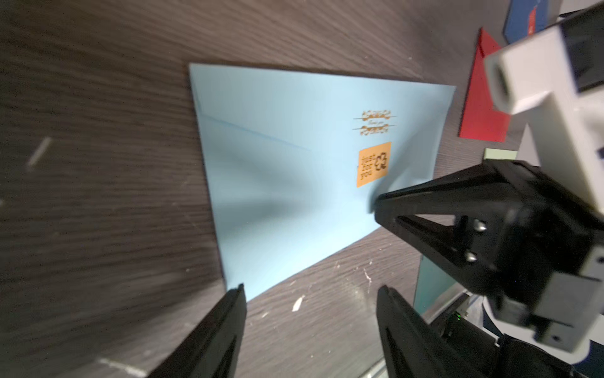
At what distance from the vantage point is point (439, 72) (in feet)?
0.620

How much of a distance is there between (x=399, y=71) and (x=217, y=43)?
127 mm

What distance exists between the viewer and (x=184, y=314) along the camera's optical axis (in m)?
0.096

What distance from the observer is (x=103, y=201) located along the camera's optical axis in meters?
0.072

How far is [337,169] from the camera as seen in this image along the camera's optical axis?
0.136 meters

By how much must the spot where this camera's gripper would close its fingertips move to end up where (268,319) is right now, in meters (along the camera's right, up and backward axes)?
(-0.023, -0.027, -0.033)

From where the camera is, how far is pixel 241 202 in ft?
0.335

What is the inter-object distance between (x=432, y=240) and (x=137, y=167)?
0.167 meters

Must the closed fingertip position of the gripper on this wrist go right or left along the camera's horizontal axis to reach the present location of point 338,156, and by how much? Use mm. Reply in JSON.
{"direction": "right", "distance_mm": 21}

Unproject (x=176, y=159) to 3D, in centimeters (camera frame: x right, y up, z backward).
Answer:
(-5.1, 0.9, -8.2)

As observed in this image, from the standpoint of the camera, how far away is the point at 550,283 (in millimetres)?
96

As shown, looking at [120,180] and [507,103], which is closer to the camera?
[120,180]

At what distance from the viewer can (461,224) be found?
142 mm

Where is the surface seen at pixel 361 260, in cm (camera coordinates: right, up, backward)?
(4.7, -6.1, -17.7)

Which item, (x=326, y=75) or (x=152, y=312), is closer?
(x=152, y=312)

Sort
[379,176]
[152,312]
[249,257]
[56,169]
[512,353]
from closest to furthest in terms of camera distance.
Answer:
[56,169] < [152,312] < [249,257] < [379,176] < [512,353]

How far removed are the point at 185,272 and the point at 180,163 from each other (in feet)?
0.150

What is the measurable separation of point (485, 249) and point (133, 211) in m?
0.172

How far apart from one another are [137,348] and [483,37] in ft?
1.205

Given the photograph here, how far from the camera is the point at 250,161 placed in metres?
0.100

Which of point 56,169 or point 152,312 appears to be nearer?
point 56,169

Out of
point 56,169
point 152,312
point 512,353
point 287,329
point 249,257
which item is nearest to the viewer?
point 56,169

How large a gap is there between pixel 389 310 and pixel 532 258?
0.083 m

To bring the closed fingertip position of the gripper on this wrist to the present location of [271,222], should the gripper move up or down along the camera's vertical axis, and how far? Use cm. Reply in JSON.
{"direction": "up", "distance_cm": 3.0}

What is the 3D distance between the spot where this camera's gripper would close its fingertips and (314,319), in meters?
0.074

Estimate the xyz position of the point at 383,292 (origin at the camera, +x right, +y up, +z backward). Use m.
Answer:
(0.034, -0.045, -0.093)

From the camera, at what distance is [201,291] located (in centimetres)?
9.9
